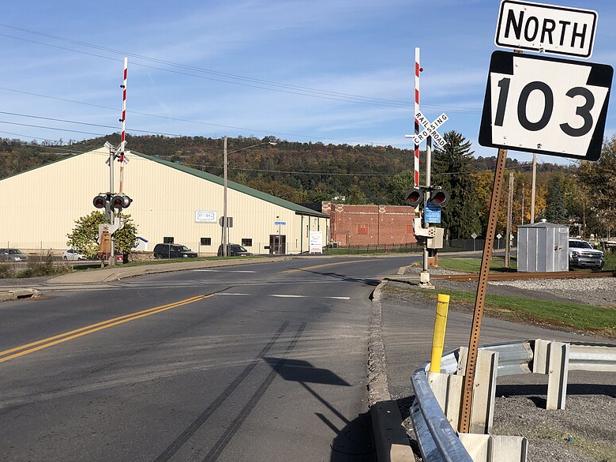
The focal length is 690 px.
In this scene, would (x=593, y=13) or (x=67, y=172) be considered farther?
(x=67, y=172)

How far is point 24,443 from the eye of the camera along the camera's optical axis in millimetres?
6216

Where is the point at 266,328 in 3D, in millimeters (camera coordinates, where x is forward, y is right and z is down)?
(13838, -836, 1974)

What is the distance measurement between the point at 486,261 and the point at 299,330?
28.9 ft

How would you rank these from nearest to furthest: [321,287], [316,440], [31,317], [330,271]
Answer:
[316,440], [31,317], [321,287], [330,271]

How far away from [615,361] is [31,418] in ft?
21.0

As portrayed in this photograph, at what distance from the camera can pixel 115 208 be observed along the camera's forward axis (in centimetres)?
3016

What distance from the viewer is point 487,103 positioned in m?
5.20

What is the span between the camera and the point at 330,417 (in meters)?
7.37

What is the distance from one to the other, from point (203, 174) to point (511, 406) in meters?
67.7

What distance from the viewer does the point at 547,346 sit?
297 inches

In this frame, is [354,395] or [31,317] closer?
[354,395]

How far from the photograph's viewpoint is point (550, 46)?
5.33 metres

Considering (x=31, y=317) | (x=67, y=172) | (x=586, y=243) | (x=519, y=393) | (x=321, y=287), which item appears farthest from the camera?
(x=67, y=172)

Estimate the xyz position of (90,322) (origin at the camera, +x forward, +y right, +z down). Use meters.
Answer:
(14.04, -4.46, 1.88)

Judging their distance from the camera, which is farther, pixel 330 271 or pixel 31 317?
pixel 330 271

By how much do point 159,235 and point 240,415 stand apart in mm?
65231

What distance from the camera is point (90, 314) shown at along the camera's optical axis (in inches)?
606

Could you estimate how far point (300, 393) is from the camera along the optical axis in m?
8.40

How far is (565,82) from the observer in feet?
17.1

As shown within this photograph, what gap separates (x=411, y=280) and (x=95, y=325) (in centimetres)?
1551

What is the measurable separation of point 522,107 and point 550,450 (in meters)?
3.02

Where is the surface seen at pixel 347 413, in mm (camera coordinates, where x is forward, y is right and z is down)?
(7563, 439, 2008)
